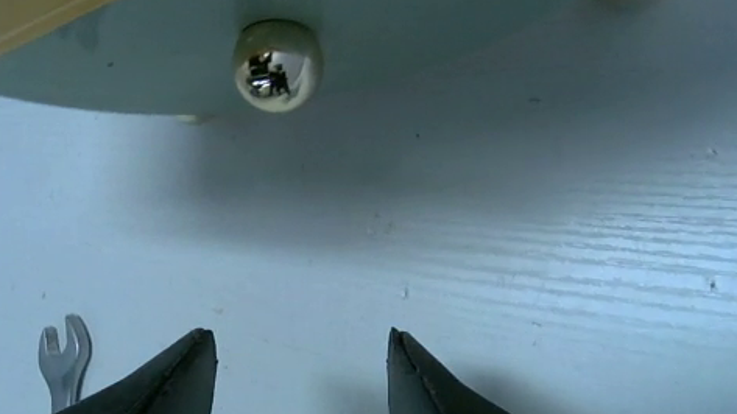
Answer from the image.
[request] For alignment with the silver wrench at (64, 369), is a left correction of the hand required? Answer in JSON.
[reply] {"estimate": true}
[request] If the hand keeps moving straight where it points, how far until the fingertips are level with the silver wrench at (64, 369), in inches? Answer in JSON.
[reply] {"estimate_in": 2.3}
